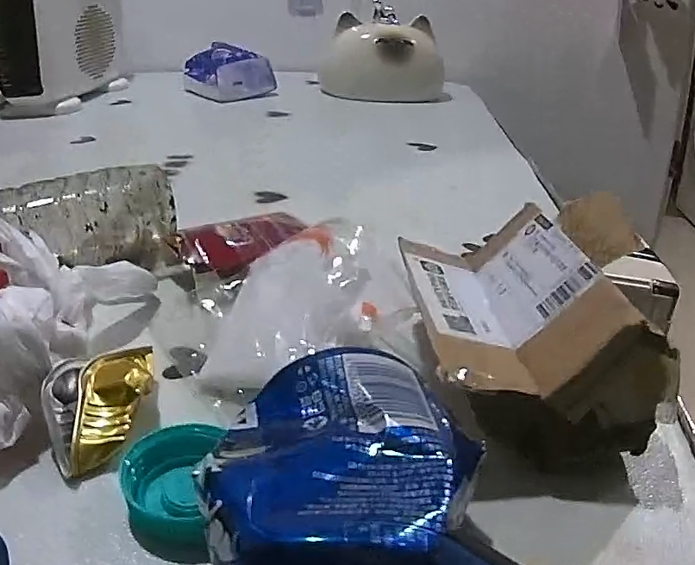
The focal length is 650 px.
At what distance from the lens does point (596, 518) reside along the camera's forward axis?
0.236 meters

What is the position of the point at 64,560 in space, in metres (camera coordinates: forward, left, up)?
(0.196, 0.098, -0.097)

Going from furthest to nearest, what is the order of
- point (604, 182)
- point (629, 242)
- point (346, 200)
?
point (604, 182) > point (346, 200) > point (629, 242)

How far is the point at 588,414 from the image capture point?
9.74 inches

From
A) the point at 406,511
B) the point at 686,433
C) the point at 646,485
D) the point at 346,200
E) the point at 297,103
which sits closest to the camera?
the point at 406,511

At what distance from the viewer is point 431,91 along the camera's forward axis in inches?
34.57

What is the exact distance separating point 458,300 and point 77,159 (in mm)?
470

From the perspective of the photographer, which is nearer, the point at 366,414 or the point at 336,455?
the point at 336,455

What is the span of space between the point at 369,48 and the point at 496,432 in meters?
0.692

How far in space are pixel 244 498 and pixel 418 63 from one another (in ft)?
2.572

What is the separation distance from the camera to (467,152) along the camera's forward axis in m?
0.676

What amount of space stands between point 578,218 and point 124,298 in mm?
268

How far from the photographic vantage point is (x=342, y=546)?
0.489ft

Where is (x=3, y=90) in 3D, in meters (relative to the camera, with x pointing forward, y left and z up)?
(0.767, 0.452, 0.282)

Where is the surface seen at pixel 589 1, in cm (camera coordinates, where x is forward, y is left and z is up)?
(96.3, -42.2, 47.9)

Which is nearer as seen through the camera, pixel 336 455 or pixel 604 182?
pixel 336 455

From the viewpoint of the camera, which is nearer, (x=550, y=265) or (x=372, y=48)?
(x=550, y=265)

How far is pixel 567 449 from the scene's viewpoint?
0.830 feet

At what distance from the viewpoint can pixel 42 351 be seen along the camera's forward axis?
0.244 m

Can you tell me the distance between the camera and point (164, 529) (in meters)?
0.207

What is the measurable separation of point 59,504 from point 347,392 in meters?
0.120

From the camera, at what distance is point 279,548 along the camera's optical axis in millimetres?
149

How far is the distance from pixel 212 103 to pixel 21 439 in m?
0.649
